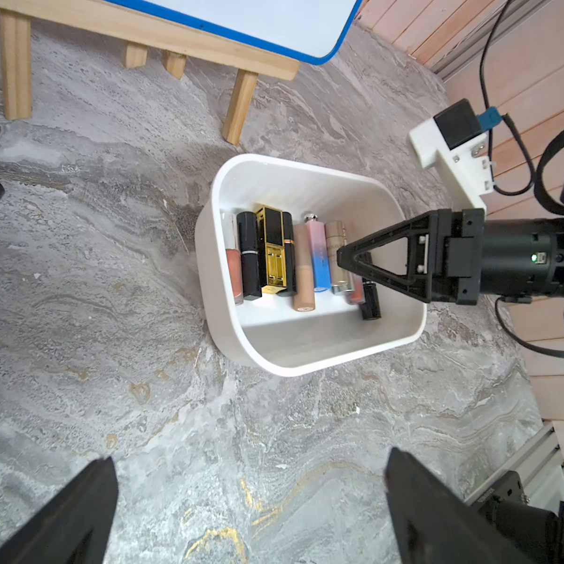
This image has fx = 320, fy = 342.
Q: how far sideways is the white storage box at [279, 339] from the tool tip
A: Something like 1.1 inches to the right.
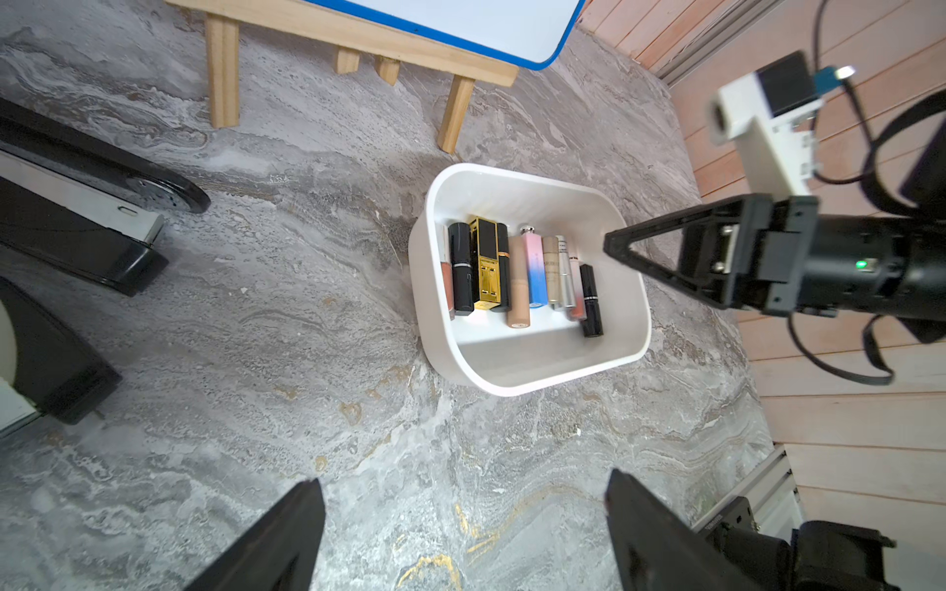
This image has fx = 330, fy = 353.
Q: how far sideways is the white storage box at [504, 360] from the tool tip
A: Something like 1.4 inches to the right.
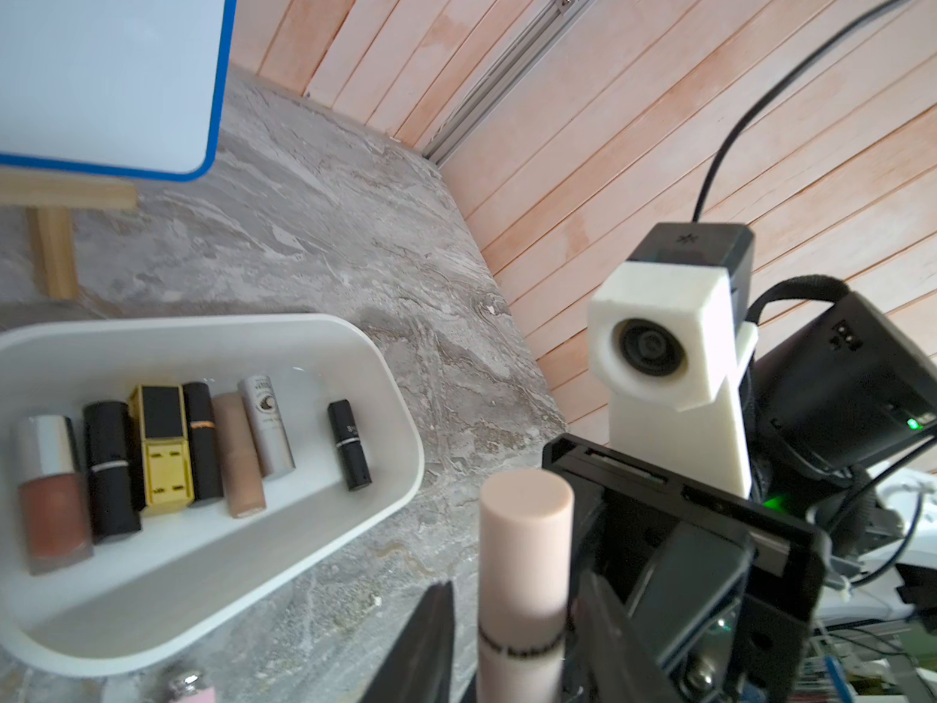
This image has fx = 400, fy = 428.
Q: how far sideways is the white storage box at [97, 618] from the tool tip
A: Something like 8.7 inches to the left.
